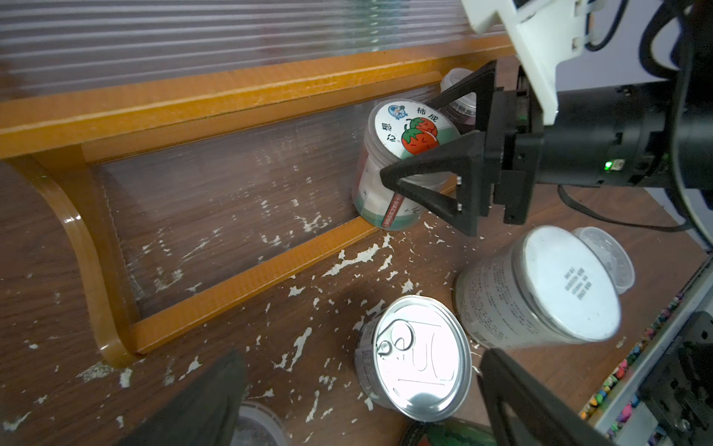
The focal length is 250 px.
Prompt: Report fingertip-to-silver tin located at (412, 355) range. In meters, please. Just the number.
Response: 0.096

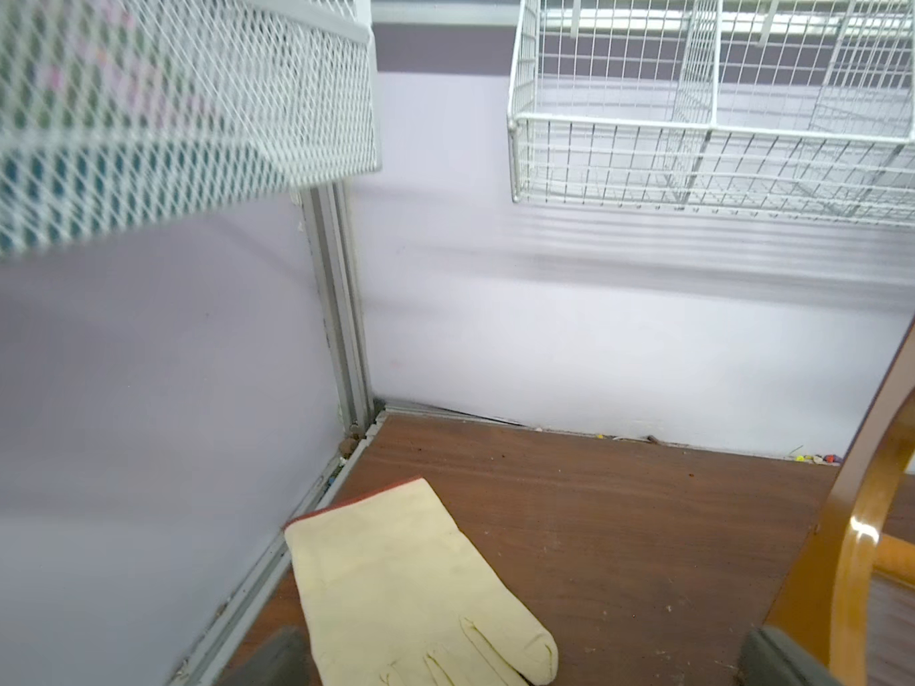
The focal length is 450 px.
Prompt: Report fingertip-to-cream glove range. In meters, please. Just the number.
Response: 0.251

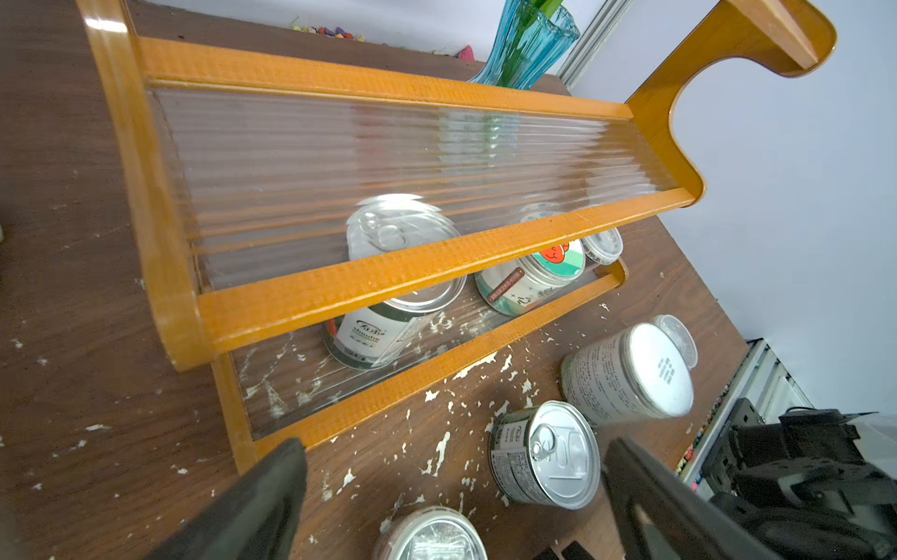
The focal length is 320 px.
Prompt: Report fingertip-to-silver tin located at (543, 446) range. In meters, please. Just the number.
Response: 0.192

